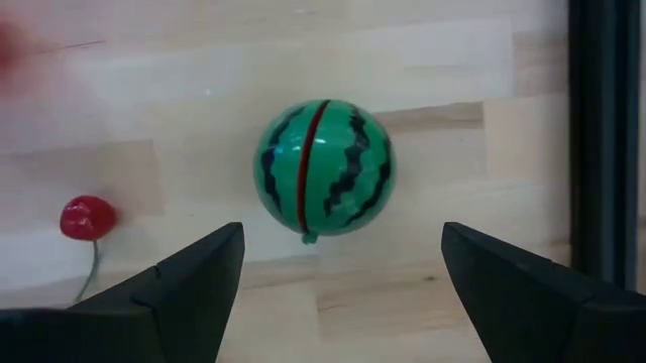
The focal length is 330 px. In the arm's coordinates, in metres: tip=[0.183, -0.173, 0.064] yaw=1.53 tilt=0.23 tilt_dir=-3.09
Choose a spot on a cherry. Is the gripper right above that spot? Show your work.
Cherry: at (88, 216)
Where the gripper would land: (349, 219)
Gap right in the picture ≈ -0.131 m
Gap up in the picture ≈ -0.007 m
Picture right, in the arm's axes = (cos(yaw), sin(yaw)) = (cos(1.53), sin(1.53)) = (0.041, 0.999)
Picture up, in the arm's axes = (-sin(yaw), cos(yaw)) = (-0.999, 0.041)
Move = gap right × picture right + gap up × picture up = -0.131 × (0.041, 0.999) + (-0.007) × (-0.999, 0.041) = (0.002, -0.131) m
Goal = tip + move = (0.183, -0.173) + (0.002, -0.131) = (0.185, -0.304) m
Length of the move = √(0.002² + (-0.131)²) = 0.131 m
Lined up (within 0.02 m)? 0.131 ≥ 0.02, so no
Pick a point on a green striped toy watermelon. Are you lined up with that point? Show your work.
Green striped toy watermelon: at (324, 160)
Where the gripper would land: (349, 219)
Gap right in the picture ≈ -0.010 m
Gap up in the picture ≈ 0.024 m
Picture right, in the arm's axes = (cos(yaw), sin(yaw)) = (cos(1.53), sin(1.53)) = (0.041, 0.999)
Picture up, in the arm's axes = (-sin(yaw), cos(yaw)) = (-0.999, 0.041)
Move = gap right × picture right + gap up × picture up = -0.010 × (0.041, 0.999) + 0.024 × (-0.999, 0.041) = (-0.024, -0.009) m
Goal = tip + move = (0.183, -0.173) + (-0.024, -0.009) = (0.159, -0.182) m
Length of the move = √((-0.024)² + (-0.009)²) = 0.026 m
Lined up (within 0.02 m)? 0.026 ≥ 0.02, so no
